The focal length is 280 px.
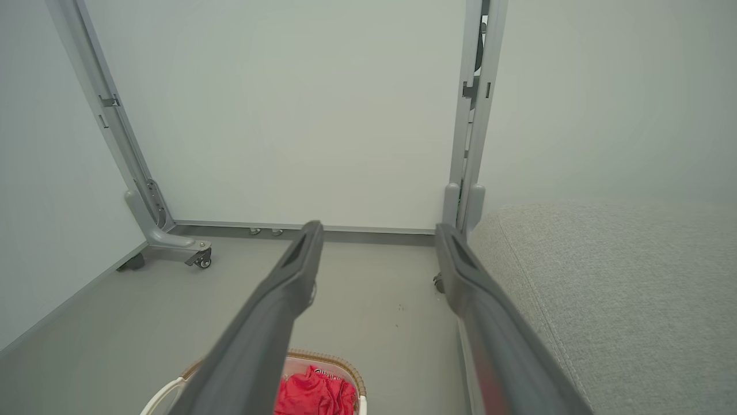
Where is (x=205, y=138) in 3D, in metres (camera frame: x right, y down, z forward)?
(-0.476, -0.198, 0.824)

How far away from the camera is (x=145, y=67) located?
29.26 inches

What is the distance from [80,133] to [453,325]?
1.021 meters

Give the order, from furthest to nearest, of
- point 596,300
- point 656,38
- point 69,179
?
point 69,179
point 656,38
point 596,300

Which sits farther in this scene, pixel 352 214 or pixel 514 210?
pixel 352 214

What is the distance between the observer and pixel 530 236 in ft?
1.295

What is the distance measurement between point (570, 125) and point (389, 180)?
1.541 ft

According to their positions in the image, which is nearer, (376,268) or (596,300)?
(596,300)

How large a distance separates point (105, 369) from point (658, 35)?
1414 millimetres

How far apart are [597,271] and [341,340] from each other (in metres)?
0.516

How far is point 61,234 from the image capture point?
2.121 feet

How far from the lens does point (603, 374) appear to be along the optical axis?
0.744 ft

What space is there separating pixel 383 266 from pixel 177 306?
57.8 cm

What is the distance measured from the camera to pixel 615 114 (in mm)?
652

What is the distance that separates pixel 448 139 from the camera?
0.740 meters

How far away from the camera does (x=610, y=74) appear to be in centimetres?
61.5

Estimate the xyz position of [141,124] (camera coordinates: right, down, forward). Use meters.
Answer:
(-0.678, -0.245, 0.827)

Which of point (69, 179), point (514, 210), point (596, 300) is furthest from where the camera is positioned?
point (69, 179)

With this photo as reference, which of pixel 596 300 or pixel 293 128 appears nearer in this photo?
pixel 596 300

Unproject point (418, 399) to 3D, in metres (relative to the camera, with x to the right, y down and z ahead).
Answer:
(0.096, 0.364, 0.527)

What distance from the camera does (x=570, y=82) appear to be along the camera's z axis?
634mm

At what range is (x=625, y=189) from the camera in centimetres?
72.7

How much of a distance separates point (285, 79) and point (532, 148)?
2.143ft
